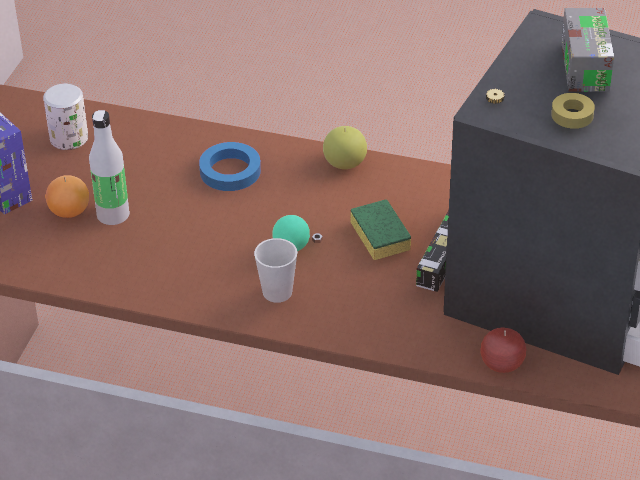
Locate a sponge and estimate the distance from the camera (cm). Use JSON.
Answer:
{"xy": [380, 229], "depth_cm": 305.7}

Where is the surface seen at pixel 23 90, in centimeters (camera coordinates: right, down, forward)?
(-59.3, -29.9, 342.3)

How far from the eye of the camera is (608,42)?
105.63 inches

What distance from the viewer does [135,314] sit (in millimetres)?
2962

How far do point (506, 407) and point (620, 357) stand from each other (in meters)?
0.937

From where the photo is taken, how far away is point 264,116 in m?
4.481

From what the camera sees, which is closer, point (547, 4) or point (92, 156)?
point (92, 156)

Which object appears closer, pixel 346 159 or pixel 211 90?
pixel 346 159

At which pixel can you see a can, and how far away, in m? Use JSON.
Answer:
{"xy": [66, 116], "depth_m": 3.223}

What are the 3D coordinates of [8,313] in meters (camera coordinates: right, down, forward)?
(-0.682, 0.161, 3.743)

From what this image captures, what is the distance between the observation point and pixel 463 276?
2862mm

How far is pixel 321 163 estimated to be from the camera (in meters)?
3.245

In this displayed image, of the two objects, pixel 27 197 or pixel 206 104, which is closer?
pixel 27 197

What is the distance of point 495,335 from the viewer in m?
2.812

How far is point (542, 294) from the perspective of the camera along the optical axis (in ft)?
9.190

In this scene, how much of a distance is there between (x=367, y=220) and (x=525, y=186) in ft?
1.544

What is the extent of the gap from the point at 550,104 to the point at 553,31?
7.69 inches

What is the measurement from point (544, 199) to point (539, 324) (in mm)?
273

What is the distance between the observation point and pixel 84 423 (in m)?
2.727
